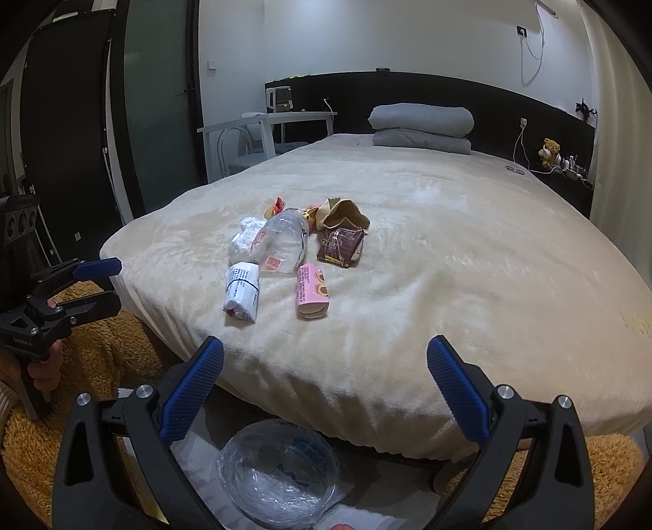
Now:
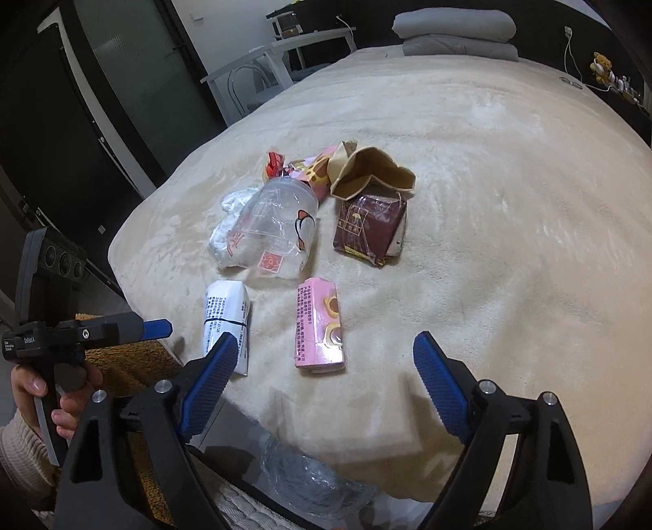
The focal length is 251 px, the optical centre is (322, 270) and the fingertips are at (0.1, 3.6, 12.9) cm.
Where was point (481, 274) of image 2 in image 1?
[406, 270]
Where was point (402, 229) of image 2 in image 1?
[360, 247]
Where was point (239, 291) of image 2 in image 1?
[256, 270]
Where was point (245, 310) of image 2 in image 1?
[258, 282]
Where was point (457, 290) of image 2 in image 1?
[393, 278]
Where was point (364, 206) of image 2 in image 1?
[339, 233]
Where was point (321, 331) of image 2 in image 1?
[315, 287]
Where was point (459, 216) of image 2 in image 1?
[394, 244]
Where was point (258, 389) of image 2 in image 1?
[264, 331]
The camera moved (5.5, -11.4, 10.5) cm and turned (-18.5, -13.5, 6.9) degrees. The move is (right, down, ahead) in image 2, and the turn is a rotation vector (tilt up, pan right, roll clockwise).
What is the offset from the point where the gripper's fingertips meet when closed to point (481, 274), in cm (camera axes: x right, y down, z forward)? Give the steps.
Same point in image 1: (406, 270)
Lens distortion: significant, but it mostly cancels in the depth
Without the rotation = (406, 270) rotated by (18.5, 13.5, -6.9) degrees = (482, 164)
Shift in y = 164 - 274 = -110 px
Pixels from centre = 164 - 270 = -106 px
Depth = (focal length * move down - pixels from centre * move ahead) / shift = (251 * (-11.4) - (-106) * 10.5) / (-110) = (-2861.4 - (-1113)) / (-110) = -1748.4 / (-110) = 15.9 cm
Right of the camera ~ 11.8 cm
Down from the camera ~ 0.2 cm
From the fingertips = (right, down, depth) - fingertips = (11.8, 0.2, 15.9) - (0.1, 3.6, 12.9) = (11.7, -3.4, 3.0) cm
If I closed now, would that point be between the fingertips? no
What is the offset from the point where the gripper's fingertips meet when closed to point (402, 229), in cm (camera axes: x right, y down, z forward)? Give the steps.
Same point in image 1: (360, 247)
Lens distortion: small
Without the rotation = (360, 247) rotated by (18.5, 13.5, -6.9) degrees = (422, 145)
Shift in y = 145 - 229 = -84 px
Pixels from centre = 145 - 270 = -125 px
Depth = (focal length * move down - pixels from centre * move ahead) / shift = (251 * (-11.4) - (-125) * 10.5) / (-84) = (-2861.4 - (-1312.5)) / (-84) = -1548.9 / (-84) = 18.4 cm
Right of the camera ~ 6.2 cm
Down from the camera ~ -3.2 cm
From the fingertips = (right, down, depth) - fingertips = (6.2, -3.2, 18.4) - (0.1, 3.6, 12.9) = (6.1, -6.8, 5.5) cm
If I closed now, would that point be between the fingertips? no
